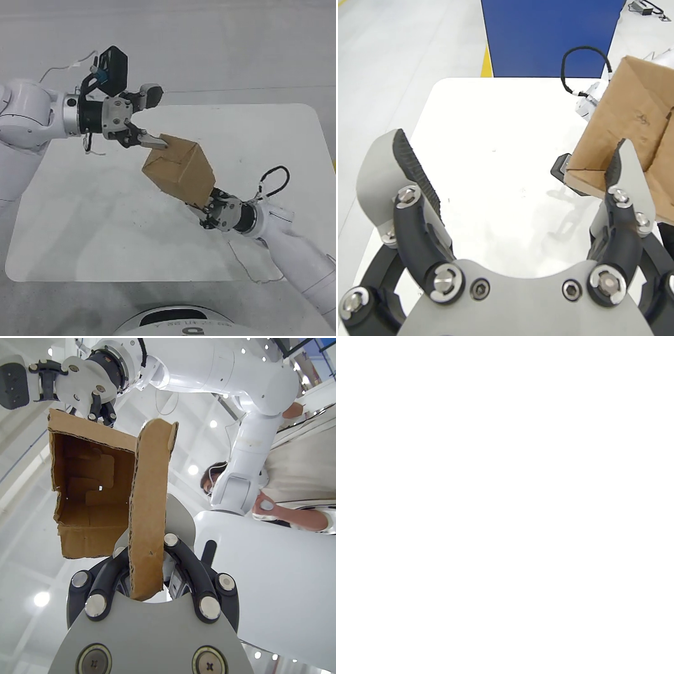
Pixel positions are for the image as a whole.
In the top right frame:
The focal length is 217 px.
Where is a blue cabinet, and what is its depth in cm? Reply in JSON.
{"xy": [551, 22], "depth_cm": 99.0}
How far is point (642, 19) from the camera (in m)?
2.38
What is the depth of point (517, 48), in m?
1.09
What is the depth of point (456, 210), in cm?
46.8
